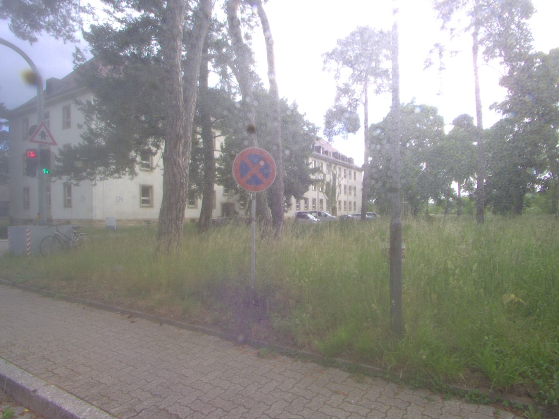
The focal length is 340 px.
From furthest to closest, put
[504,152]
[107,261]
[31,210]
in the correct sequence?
[504,152], [31,210], [107,261]

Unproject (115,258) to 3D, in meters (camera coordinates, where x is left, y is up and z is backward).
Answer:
(3.21, -0.94, -6.83)

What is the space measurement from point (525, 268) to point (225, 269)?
383 cm

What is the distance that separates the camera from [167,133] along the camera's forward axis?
7.36 meters

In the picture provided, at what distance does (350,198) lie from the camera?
7894 cm

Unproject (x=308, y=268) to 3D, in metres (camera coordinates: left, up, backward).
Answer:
(-0.41, -0.81, -4.83)

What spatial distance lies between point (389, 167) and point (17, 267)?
44.8 m

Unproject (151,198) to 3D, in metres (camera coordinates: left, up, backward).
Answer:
(12.84, 1.09, -35.13)

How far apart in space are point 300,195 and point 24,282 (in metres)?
24.2

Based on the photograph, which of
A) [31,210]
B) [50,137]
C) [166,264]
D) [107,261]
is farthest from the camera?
[31,210]

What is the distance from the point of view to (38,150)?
36.0 meters

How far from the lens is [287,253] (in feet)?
18.0

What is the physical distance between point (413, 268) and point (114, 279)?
17.2 ft

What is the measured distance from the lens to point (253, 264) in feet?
19.5

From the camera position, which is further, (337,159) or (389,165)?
(337,159)

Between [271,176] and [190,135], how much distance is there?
3845 mm

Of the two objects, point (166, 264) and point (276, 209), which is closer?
point (166, 264)

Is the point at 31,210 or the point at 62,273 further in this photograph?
the point at 31,210

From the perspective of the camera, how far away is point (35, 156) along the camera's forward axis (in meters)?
36.5

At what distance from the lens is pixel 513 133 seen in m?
44.1

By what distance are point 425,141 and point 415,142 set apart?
6.84 ft

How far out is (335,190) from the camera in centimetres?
7171

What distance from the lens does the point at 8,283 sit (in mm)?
7313
